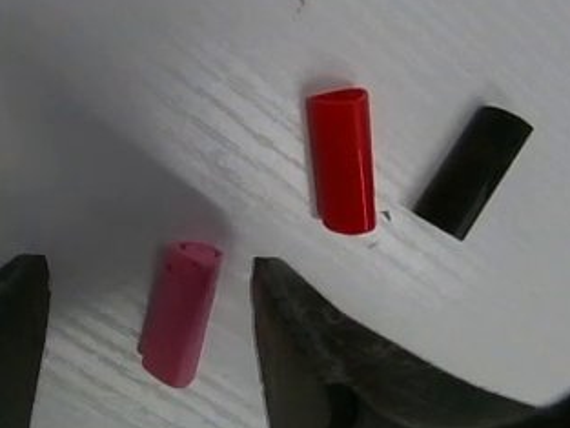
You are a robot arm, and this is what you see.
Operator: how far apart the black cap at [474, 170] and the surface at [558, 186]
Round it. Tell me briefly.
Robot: The distance is about 3cm.
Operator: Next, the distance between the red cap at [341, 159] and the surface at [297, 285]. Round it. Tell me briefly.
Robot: Looks like 4cm.
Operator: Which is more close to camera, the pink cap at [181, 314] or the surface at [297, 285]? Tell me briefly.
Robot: The surface at [297, 285] is nearer the lens.
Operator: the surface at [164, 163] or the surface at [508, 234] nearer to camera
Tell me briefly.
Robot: That's the surface at [164, 163].
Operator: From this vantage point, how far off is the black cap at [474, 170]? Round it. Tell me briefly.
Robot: Looks like 17cm.
